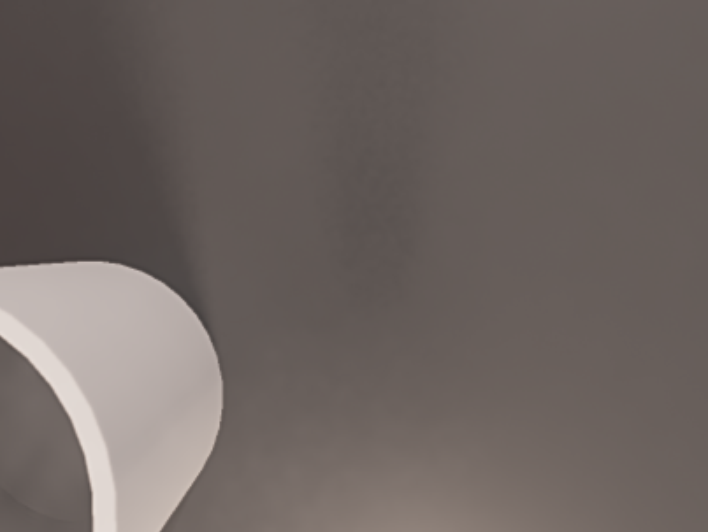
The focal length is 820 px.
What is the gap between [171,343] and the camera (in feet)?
0.54

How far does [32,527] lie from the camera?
18.7cm

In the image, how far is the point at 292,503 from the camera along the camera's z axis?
0.20m

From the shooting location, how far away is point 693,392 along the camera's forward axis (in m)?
0.20

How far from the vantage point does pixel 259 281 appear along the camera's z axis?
198mm

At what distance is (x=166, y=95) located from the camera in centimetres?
19.6

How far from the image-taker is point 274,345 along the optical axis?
19.8 cm

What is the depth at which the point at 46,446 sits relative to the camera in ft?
0.64
